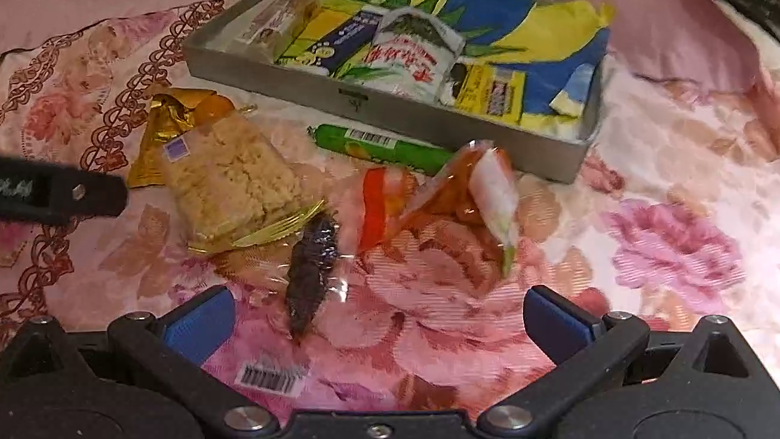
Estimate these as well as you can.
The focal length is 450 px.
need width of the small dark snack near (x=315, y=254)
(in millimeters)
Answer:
23 mm
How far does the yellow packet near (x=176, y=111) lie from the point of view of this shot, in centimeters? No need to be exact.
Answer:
32 cm
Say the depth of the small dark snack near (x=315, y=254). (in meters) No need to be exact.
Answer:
0.25 m
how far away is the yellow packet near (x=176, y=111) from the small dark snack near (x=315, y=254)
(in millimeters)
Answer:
172 mm
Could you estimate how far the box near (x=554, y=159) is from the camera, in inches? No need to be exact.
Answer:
11 in
